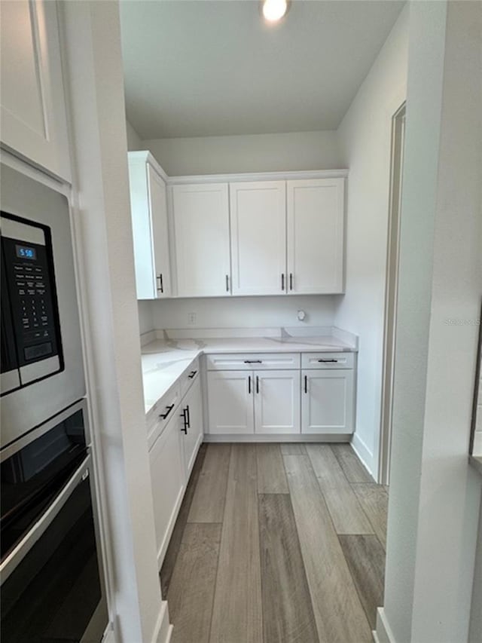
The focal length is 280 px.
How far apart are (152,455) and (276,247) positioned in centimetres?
208

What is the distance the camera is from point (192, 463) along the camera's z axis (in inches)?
83.5

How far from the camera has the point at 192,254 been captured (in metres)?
2.76

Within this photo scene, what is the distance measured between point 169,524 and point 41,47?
1897 millimetres

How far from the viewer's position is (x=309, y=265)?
8.93 feet

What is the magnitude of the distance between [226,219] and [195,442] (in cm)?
200

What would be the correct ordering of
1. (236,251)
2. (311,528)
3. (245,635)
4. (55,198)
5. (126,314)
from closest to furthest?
(55,198), (126,314), (245,635), (311,528), (236,251)

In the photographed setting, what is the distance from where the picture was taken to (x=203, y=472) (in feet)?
7.28

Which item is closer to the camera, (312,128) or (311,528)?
(311,528)

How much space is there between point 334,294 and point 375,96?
1.54 m

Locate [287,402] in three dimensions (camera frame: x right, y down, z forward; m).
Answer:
(0.41, 0.73, 2.55)

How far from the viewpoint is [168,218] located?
271cm

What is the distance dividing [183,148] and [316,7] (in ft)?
5.51

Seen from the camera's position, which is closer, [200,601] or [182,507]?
[200,601]

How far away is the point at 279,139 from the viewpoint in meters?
2.84

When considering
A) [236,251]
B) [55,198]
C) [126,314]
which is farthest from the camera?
[236,251]

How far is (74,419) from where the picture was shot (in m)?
0.72

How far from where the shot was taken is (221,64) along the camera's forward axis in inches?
75.5

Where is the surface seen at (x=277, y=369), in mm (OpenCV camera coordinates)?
(323, 426, 2514)

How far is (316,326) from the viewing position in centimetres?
301

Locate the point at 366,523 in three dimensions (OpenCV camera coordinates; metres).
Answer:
(0.75, 1.21, 1.71)

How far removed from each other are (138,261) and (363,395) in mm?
2124

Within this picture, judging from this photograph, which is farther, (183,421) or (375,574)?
(183,421)
